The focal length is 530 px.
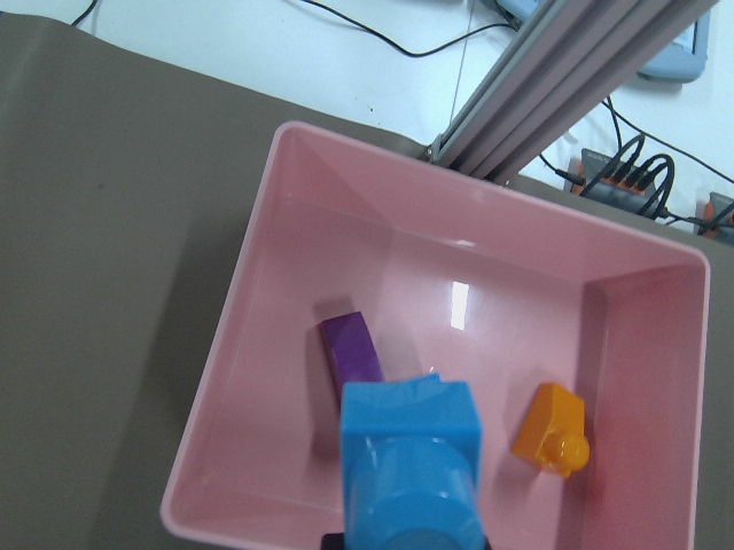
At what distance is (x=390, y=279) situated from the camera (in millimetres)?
436

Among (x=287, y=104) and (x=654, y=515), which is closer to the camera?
(x=654, y=515)

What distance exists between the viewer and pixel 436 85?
620 millimetres

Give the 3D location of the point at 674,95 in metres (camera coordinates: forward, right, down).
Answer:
(0.694, 0.401, -0.239)

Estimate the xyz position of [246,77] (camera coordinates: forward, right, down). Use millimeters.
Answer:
(570, -130, -215)

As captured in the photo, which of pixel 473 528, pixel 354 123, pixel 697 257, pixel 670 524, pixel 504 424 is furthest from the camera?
pixel 354 123

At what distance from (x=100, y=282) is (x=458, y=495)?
0.348 metres

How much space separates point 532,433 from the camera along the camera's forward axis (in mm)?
410

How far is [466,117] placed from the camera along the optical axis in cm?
39.7

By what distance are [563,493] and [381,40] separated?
0.507 metres

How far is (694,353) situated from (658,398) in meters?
0.043

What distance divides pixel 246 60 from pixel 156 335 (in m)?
0.333

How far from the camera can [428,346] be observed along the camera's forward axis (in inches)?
16.95

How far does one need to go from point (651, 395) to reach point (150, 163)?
42.3cm

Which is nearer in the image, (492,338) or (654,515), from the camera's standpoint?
(654,515)

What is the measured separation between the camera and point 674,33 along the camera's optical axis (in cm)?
26.3

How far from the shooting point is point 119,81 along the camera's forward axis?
427 mm

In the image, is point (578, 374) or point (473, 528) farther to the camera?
point (578, 374)

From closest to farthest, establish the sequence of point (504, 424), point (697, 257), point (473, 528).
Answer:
point (473, 528), point (697, 257), point (504, 424)

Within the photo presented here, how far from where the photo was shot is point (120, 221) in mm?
403

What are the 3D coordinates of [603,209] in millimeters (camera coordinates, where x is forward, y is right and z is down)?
(500, 221, -65)

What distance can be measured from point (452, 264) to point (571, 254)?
95mm

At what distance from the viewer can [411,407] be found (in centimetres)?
15.1
